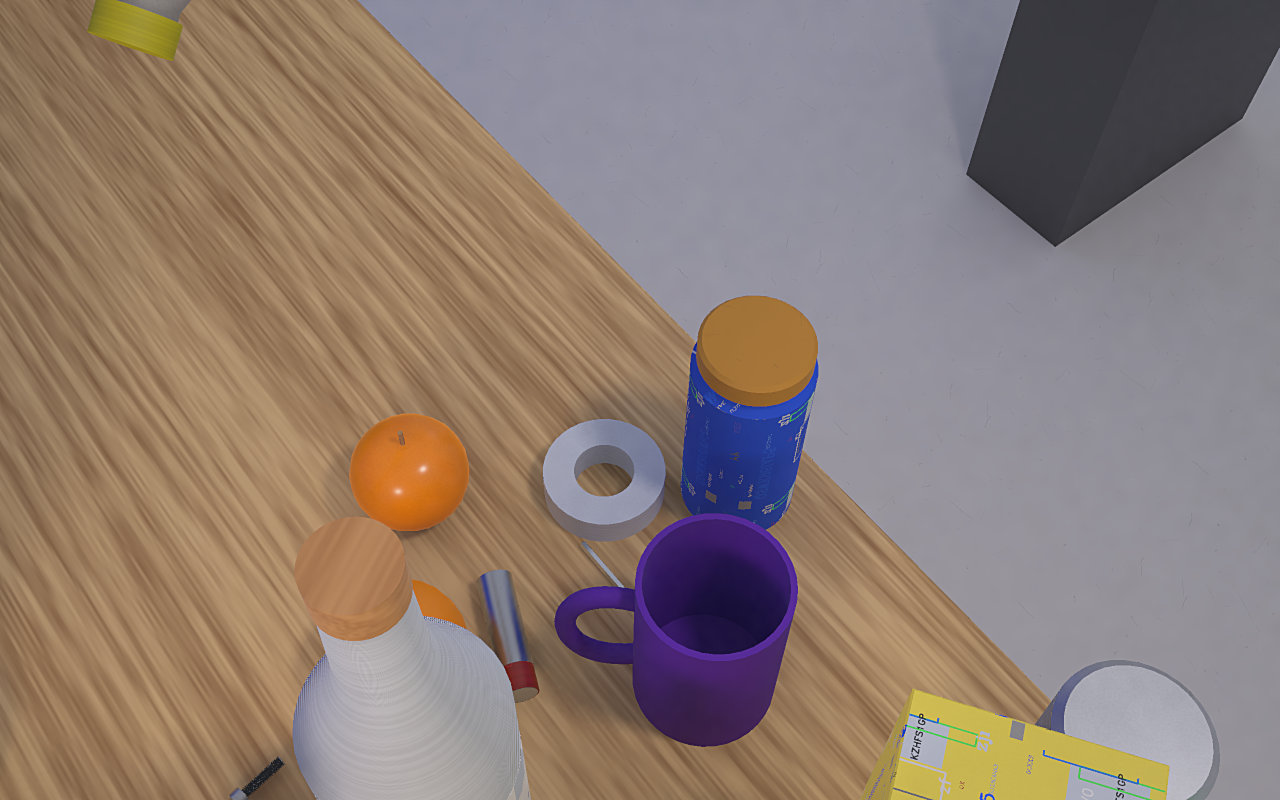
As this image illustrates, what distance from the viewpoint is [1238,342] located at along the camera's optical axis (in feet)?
5.543

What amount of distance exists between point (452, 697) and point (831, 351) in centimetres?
128.5

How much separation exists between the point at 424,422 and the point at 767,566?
0.640 feet

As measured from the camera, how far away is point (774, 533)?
2.357ft

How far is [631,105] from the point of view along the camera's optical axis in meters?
1.905

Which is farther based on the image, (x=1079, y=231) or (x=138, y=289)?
(x=1079, y=231)

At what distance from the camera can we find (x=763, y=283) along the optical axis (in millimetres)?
1730

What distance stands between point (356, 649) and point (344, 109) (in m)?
0.581

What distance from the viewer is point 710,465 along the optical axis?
66.3 cm

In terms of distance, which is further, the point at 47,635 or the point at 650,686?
the point at 47,635

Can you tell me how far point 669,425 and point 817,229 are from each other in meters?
1.076

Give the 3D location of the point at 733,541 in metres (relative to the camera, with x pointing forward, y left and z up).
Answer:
(0.618, -0.043, -0.065)

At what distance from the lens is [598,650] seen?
646 mm

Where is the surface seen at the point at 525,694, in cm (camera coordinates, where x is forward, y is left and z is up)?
(65.7, 5.5, -14.3)

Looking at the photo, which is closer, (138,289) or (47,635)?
(47,635)

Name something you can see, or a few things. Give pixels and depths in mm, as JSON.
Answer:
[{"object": "mug", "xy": [702, 609], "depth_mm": 682}, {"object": "battery", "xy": [508, 632], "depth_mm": 665}]

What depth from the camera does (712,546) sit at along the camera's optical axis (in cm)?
62.6

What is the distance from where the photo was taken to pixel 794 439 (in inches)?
25.50
